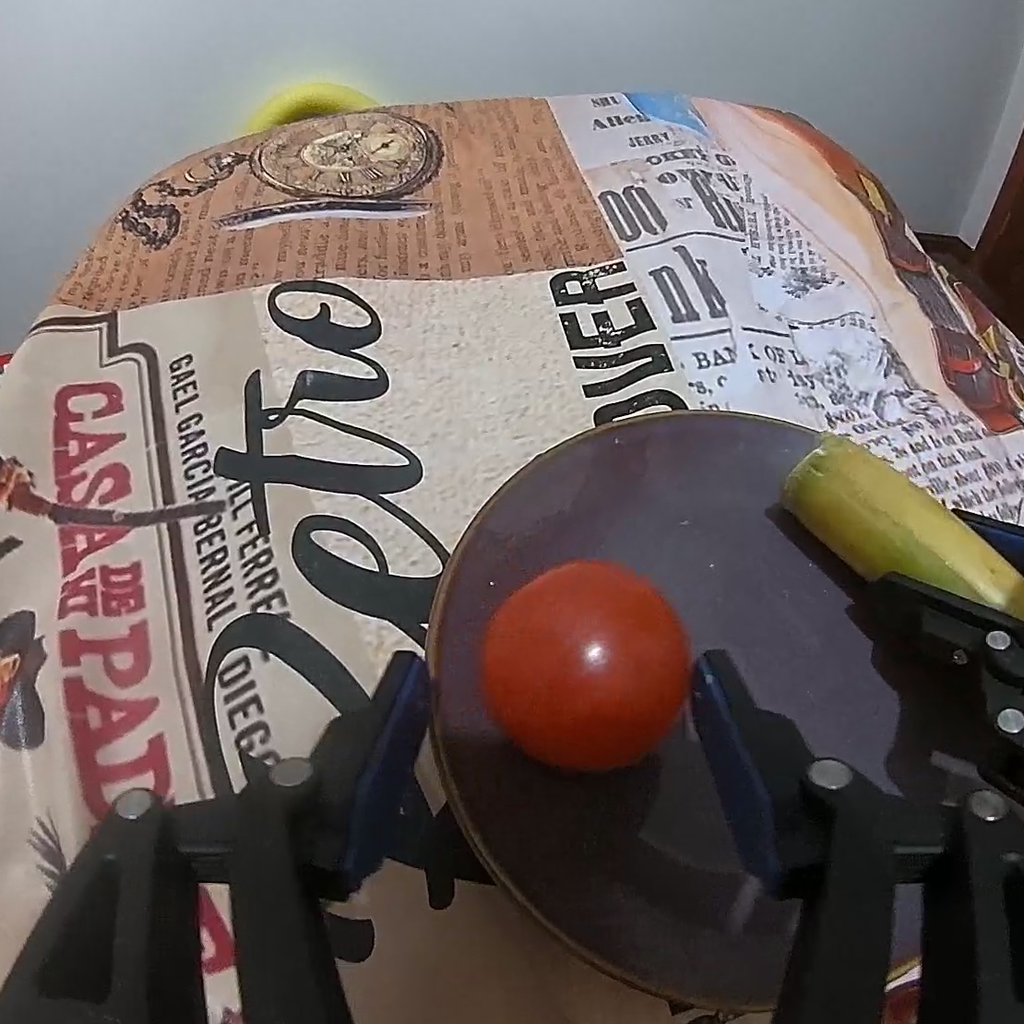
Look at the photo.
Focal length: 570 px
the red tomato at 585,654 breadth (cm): 4
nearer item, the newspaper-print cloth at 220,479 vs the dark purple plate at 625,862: dark purple plate
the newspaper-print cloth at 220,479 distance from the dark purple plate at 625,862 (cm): 20
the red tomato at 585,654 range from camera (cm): 10
